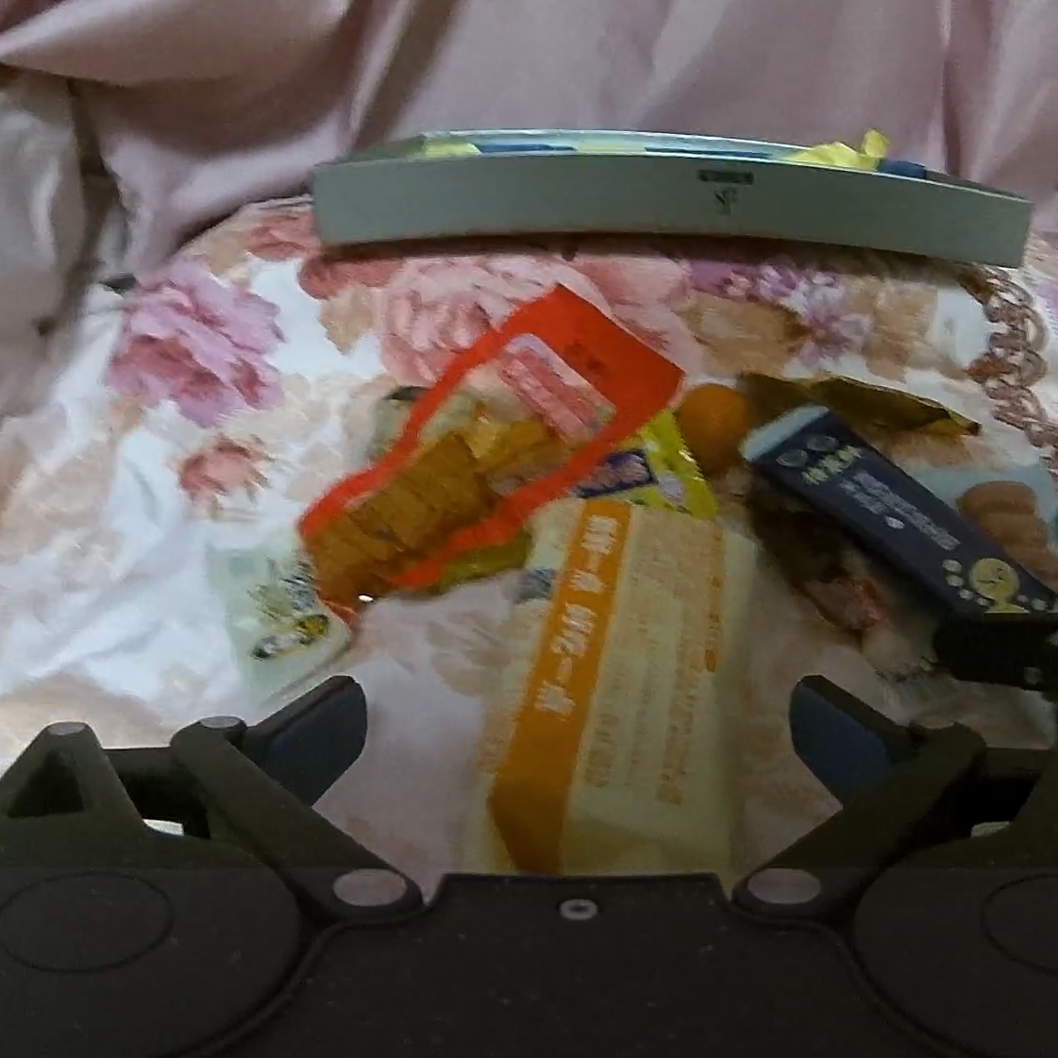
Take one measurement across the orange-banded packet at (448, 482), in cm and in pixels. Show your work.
True span ≈ 12.5 cm
Endpoints: (323, 595), (620, 327)
Apparent span = √((620 − 323)² + (595 − 327)²) = 400 px
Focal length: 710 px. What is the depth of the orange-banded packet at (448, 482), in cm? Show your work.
Depth = focal length × true span ÷ apparent span = 710 × 12.5 ÷ 400 = 22.2 cm
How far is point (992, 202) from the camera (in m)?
0.27
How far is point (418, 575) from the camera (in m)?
0.20
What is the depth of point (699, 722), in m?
0.14
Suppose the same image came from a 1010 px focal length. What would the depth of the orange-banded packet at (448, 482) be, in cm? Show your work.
Depth = focal length × true span ÷ apparent span = 1010 × 12.5 ÷ 400 = 31.6 cm
